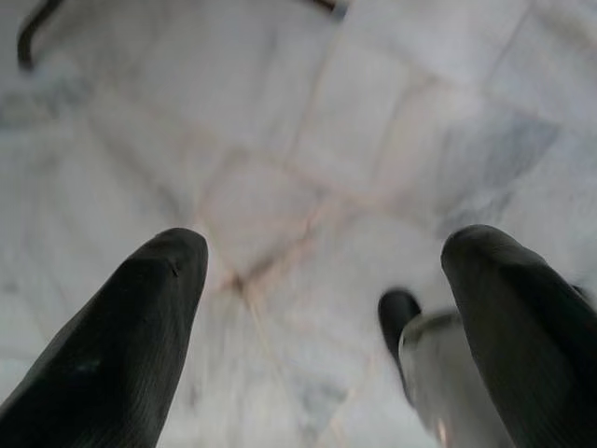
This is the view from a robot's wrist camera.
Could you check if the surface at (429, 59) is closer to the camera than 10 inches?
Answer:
no
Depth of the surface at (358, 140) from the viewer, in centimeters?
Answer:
64.3 centimeters
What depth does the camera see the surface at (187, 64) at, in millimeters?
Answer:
800 millimeters
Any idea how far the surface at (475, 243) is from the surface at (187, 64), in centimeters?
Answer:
83.7 centimeters
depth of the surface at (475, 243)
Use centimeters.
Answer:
8.9 centimeters
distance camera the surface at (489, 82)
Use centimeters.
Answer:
62.6 centimeters
